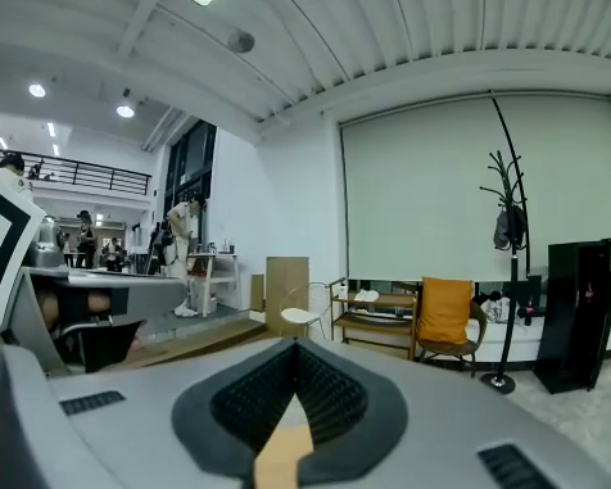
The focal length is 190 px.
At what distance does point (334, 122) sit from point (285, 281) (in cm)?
193.5

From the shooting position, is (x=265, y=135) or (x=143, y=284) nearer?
(x=143, y=284)

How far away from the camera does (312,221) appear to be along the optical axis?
205.6 centimetres

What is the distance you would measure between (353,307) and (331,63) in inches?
101.25

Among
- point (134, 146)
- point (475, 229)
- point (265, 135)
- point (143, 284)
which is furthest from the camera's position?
point (134, 146)

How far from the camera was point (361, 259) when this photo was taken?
1.958 metres

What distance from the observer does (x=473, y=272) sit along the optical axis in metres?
1.385

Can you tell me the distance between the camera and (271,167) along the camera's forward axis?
2.406 metres

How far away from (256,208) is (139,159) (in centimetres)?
589.0

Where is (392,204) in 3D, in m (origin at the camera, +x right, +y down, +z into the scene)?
(0.852, -0.386, 1.799)

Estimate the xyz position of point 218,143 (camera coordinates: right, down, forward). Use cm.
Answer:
(-159.0, -187.8, 312.6)

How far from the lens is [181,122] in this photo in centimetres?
413.5

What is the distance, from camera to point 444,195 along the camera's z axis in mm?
1534

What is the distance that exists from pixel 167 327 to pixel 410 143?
118.95 inches

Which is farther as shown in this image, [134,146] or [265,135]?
[134,146]

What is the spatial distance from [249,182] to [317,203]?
116.4cm

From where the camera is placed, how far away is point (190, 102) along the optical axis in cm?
158.7

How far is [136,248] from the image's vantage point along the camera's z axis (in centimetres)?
476.2

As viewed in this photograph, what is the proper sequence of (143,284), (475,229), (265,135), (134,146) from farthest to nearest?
(134,146) > (265,135) > (475,229) > (143,284)

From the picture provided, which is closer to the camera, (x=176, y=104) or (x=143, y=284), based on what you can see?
(x=143, y=284)

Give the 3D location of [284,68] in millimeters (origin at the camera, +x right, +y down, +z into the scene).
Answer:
(-200, -1824, 1578)

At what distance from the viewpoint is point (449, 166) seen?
4.921ft

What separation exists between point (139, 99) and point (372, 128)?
5894 millimetres
